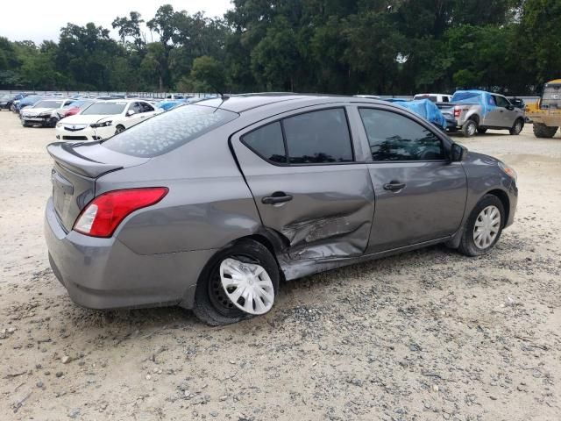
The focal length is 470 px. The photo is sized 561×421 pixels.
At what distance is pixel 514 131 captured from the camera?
1994cm

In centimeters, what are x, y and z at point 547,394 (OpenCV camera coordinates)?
(153, 105, 266)

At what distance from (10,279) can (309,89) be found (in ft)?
180

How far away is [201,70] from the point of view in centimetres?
7306

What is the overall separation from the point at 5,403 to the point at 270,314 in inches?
68.2

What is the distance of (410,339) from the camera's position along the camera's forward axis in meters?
3.18

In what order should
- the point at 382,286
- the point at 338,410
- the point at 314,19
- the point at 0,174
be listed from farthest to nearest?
the point at 314,19
the point at 0,174
the point at 382,286
the point at 338,410

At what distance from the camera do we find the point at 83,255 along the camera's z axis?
2.72 m

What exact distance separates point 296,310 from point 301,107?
1542mm

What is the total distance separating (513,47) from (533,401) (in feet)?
128

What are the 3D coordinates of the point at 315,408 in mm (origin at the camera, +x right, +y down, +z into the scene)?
(186, 1063, 2506)

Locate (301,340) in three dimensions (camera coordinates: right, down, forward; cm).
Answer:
(14, 88, 313)

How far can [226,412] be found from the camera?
2.46 metres

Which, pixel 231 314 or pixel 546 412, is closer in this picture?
pixel 546 412

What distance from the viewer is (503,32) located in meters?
37.3

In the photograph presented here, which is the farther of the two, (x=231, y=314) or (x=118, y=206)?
(x=231, y=314)

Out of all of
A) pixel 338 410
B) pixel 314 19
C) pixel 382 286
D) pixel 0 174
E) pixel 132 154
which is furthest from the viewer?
pixel 314 19

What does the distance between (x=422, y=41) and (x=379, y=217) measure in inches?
1672

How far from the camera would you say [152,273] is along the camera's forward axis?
9.29ft

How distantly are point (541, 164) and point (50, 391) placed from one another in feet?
39.7

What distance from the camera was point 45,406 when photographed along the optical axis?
2.46m

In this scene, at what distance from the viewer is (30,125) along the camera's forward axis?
2312cm

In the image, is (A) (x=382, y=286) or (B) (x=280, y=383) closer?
(B) (x=280, y=383)
